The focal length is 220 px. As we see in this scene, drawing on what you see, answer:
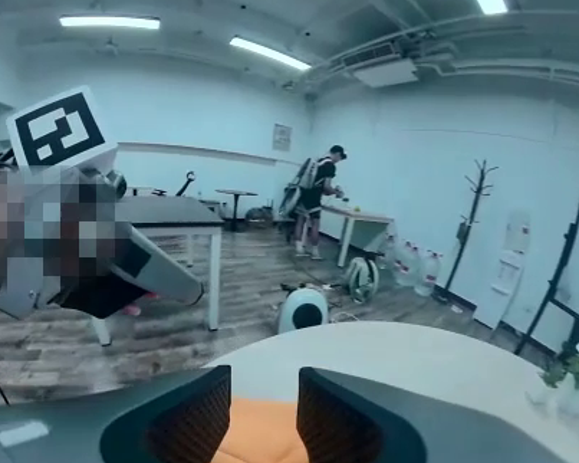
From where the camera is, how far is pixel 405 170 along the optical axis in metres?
3.029

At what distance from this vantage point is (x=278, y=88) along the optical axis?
14.026ft

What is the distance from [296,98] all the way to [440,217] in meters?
3.789

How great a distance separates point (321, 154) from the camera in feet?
15.065

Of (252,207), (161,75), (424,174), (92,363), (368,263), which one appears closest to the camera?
(92,363)

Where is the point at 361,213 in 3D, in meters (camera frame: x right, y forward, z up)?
(1.006, 3.031, 0.262)

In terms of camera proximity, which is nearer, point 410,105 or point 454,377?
point 454,377

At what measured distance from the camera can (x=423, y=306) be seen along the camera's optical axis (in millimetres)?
2129

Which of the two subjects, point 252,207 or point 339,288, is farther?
point 252,207

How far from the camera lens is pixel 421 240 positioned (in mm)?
2769

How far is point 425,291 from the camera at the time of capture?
2.468 meters

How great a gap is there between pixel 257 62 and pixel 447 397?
4.674m

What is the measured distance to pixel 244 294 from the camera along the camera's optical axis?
183.4 cm

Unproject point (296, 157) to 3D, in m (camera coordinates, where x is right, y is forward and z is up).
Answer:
(0.175, 4.925, 1.686)

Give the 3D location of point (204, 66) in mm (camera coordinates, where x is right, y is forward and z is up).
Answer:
(-1483, 3460, 3127)

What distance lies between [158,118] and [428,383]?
454.4 cm

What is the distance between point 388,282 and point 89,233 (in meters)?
2.999

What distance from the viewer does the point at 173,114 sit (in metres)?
3.418

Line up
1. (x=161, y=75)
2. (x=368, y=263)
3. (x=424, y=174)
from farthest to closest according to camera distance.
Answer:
(x=161, y=75), (x=424, y=174), (x=368, y=263)

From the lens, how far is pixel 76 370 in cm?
68.3

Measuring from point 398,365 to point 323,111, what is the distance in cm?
513.4

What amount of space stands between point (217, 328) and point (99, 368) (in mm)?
766

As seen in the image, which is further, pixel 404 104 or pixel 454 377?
pixel 404 104
